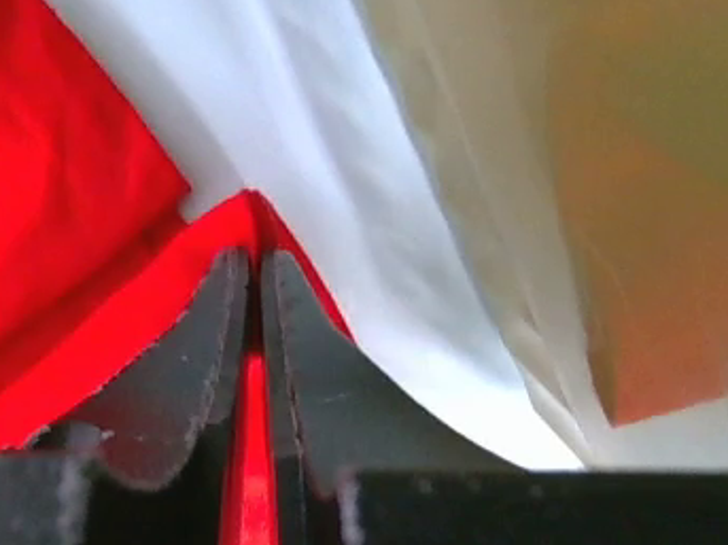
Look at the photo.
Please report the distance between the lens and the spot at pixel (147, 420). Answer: 80mm
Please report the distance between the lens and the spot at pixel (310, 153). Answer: 207mm
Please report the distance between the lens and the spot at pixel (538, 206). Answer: 212mm
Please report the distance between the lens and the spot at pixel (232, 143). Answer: 205mm
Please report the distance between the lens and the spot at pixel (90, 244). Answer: 205mm
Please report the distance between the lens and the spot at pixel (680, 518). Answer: 39mm
